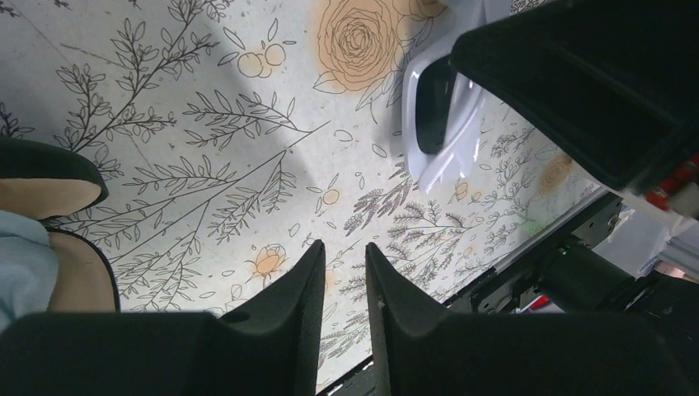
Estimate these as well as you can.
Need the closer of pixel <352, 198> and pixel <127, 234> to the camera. Pixel <127, 234>
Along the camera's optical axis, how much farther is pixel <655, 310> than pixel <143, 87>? 14.3 cm
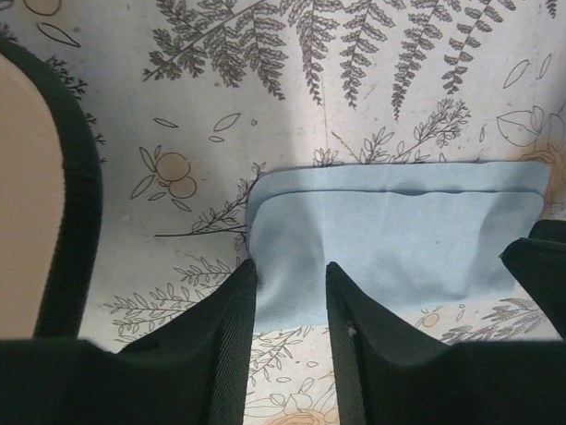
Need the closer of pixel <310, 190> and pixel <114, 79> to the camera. Pixel <114, 79>
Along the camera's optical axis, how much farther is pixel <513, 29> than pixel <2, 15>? 3.9 cm
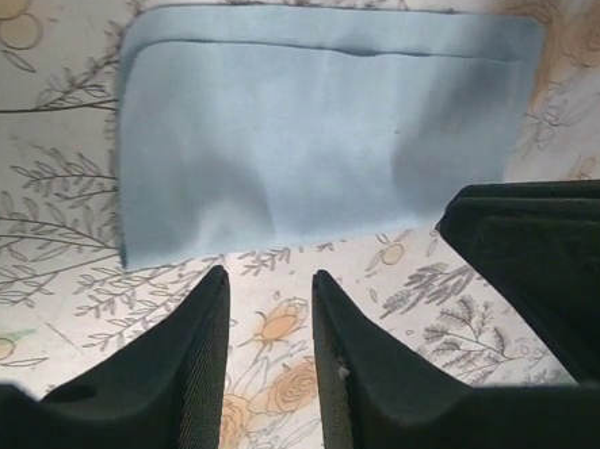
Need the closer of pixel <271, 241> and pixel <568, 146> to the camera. Pixel <271, 241>
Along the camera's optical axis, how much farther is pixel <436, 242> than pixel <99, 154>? 8.4 cm
